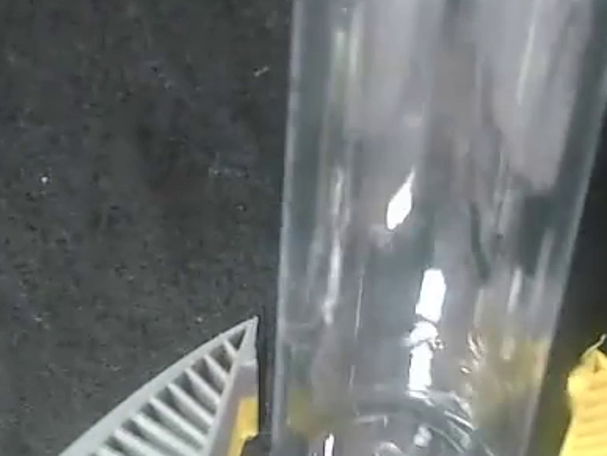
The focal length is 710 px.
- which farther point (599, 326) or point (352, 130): point (599, 326)
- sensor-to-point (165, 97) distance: 0.136 m
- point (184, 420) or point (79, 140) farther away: point (79, 140)
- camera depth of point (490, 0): 0.094 m
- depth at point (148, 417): 0.104 m
